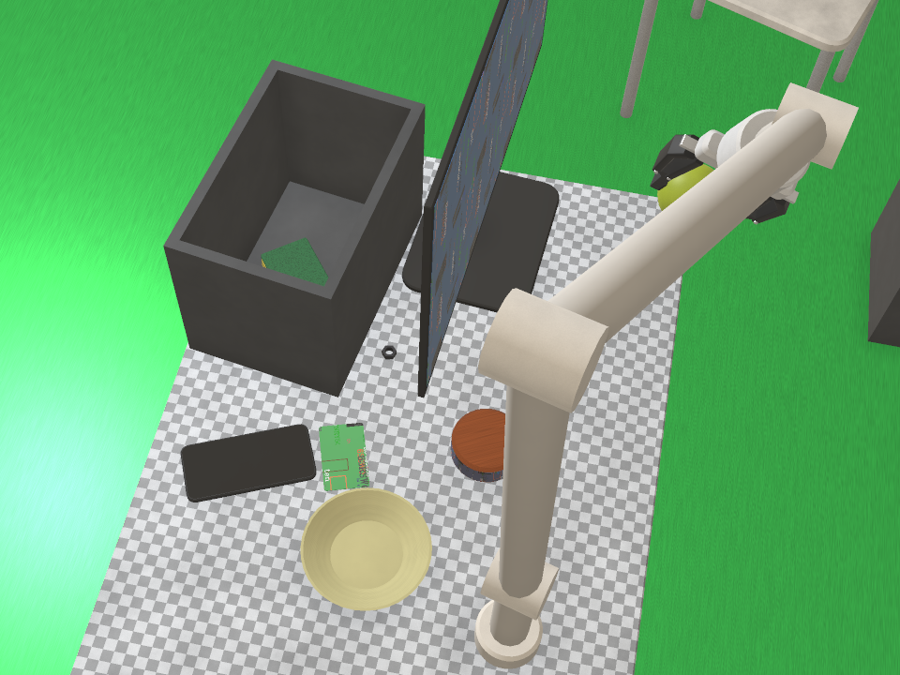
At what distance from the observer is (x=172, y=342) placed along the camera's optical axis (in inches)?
104.89

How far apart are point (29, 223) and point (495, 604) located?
1822mm

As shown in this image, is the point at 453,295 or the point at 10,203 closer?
the point at 453,295

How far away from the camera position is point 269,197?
1.708 m

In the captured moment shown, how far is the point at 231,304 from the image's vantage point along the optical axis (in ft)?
4.921

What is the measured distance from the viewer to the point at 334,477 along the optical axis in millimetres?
1544

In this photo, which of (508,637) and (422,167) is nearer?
(508,637)

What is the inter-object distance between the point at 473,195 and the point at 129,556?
569 mm

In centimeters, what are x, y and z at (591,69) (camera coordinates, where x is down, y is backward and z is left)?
(-63.8, -310.2, -33.6)

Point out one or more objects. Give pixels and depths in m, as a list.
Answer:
- can [479, 444]: 1.535 m
- monitor [472, 187]: 1.461 m

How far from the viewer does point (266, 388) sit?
5.264 feet

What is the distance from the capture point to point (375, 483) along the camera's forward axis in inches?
60.74

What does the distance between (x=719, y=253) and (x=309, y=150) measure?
137.3cm

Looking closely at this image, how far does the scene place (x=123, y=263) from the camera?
9.059ft

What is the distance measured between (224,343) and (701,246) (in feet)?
2.693

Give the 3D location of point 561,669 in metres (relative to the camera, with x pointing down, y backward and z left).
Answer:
(0.366, -1.433, -0.122)

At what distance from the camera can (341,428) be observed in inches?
62.13

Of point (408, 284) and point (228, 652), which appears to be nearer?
point (228, 652)
